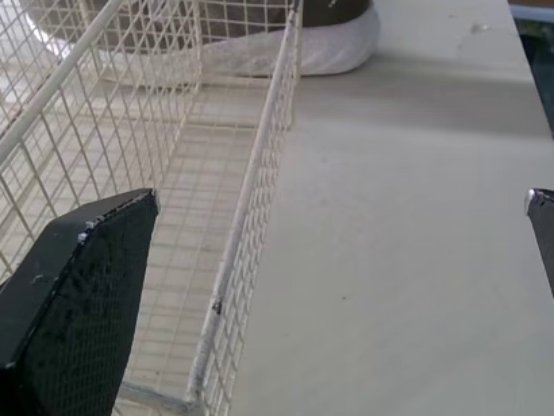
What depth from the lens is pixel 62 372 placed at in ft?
0.22

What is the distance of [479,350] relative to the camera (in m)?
0.26

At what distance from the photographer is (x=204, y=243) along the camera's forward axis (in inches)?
11.98

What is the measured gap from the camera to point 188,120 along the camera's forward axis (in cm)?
37.2

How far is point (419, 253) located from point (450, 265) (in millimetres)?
18

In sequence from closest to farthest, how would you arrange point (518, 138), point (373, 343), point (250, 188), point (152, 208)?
1. point (152, 208)
2. point (250, 188)
3. point (373, 343)
4. point (518, 138)

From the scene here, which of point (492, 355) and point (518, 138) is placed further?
point (518, 138)

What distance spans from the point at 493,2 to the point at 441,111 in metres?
0.20

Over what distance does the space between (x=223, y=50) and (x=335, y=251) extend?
0.551 feet

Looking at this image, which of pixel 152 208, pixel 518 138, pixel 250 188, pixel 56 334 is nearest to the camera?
pixel 56 334

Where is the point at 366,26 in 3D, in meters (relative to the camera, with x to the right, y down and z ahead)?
(0.069, -0.140, 0.398)

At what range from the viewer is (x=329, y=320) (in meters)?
0.27

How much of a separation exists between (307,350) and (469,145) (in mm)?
188

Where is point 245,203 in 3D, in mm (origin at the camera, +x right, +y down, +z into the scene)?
(-11, -2, 181)

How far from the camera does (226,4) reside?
33.4 cm

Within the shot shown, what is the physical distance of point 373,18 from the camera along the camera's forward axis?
15.90 inches

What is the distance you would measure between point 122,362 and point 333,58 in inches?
13.75

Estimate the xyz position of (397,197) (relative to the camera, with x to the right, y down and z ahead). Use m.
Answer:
(0.074, -0.007, 0.325)

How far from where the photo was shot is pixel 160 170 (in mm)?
342

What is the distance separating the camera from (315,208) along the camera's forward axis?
320 mm

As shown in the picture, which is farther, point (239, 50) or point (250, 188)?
point (239, 50)

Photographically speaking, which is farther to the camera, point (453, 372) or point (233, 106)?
point (233, 106)

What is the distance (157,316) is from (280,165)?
0.12 m
